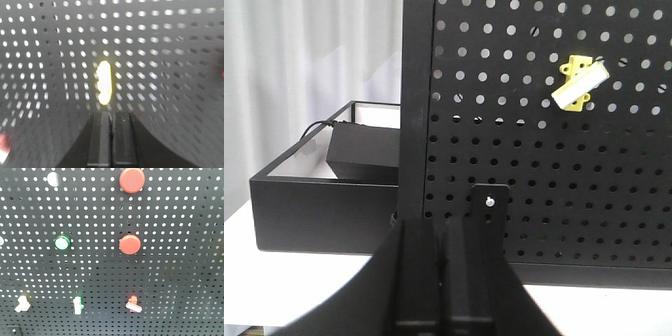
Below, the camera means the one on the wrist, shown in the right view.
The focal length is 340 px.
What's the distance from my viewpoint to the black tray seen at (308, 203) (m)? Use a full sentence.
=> The distance from the camera to the black tray seen at (308, 203) is 0.305 metres.
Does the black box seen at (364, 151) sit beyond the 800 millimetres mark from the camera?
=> no
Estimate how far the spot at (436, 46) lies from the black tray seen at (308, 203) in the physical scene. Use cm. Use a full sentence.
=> The distance from the black tray seen at (308, 203) to the spot at (436, 46) is 17.6 centimetres.
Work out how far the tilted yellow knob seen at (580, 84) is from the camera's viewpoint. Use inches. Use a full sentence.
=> Measured from the camera, the tilted yellow knob seen at (580, 84) is 9.0 inches away.
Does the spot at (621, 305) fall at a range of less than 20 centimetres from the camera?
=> no
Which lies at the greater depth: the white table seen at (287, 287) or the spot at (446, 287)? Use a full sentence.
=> Between the white table seen at (287, 287) and the spot at (446, 287), the greater distance from the camera belongs to the white table seen at (287, 287).
